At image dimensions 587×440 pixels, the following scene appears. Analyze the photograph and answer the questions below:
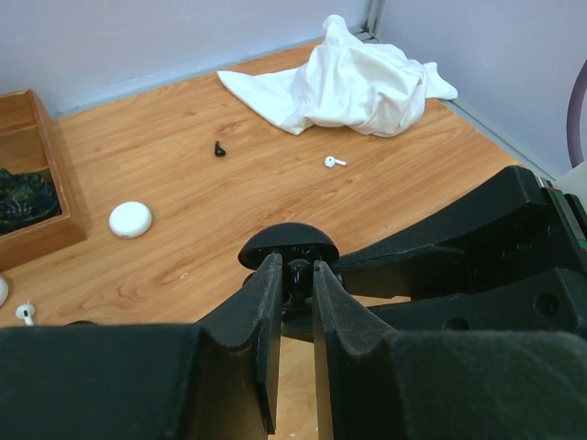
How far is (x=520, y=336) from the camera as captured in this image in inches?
1.33

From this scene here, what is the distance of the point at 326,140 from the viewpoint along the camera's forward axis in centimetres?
56.2

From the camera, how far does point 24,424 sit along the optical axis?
0.029 meters

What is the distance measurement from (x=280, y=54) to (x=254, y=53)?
54 millimetres

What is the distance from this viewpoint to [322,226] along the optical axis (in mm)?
468

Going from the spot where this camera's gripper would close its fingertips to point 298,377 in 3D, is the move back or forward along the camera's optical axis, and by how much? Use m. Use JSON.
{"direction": "forward", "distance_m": 0.211}

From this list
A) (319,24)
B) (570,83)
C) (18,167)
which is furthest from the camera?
(319,24)

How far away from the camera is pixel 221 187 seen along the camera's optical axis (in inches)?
19.49

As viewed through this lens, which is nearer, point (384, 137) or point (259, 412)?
point (259, 412)

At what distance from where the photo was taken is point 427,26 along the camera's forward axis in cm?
70.1

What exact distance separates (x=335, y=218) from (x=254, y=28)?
1.408ft

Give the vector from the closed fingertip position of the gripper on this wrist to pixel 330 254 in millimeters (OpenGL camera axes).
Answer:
(15, 4, -14)

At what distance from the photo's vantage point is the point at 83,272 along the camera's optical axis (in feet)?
1.342

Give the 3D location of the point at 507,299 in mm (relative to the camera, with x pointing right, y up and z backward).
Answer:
(76, -28, -129)

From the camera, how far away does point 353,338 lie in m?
0.071

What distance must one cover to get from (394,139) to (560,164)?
29.6 centimetres

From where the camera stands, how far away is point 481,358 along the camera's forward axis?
0.032 metres

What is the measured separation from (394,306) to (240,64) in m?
0.629

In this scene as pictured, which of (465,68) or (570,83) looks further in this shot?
(465,68)

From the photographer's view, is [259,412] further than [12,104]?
No

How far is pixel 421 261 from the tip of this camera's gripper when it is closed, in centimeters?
6.1

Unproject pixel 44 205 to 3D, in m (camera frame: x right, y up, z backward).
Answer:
(-0.286, 0.020, -0.398)

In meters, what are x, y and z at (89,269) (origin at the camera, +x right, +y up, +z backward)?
(-0.244, -0.053, -0.413)

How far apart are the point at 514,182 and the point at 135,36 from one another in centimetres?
61.1

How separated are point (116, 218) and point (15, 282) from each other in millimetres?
127

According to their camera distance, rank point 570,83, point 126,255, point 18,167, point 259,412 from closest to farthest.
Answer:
point 259,412, point 126,255, point 18,167, point 570,83

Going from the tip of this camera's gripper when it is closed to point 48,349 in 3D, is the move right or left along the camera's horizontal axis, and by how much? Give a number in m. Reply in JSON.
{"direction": "left", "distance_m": 0.022}
